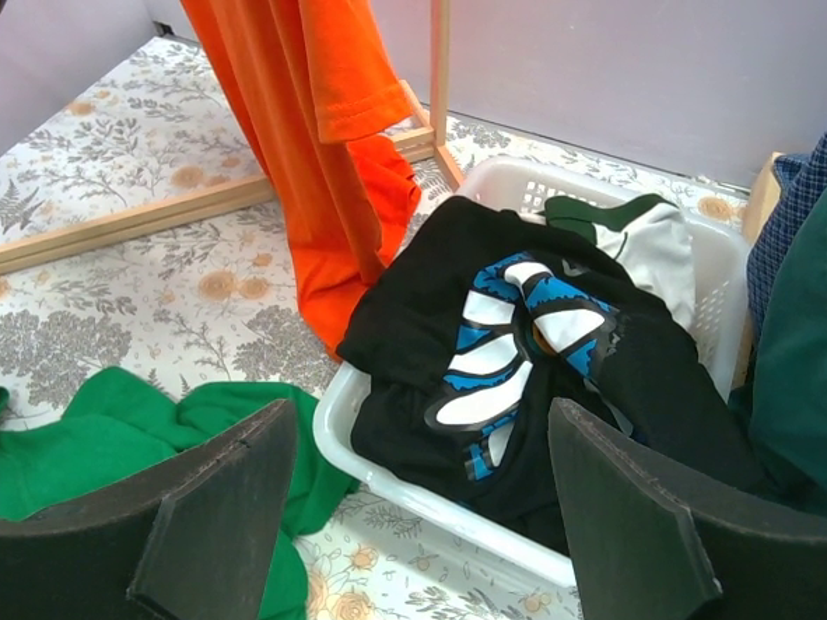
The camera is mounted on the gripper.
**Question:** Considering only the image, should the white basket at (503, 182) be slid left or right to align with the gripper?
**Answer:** left

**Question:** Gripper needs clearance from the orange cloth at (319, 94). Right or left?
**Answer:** right

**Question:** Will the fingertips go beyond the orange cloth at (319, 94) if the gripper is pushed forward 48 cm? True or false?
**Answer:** true

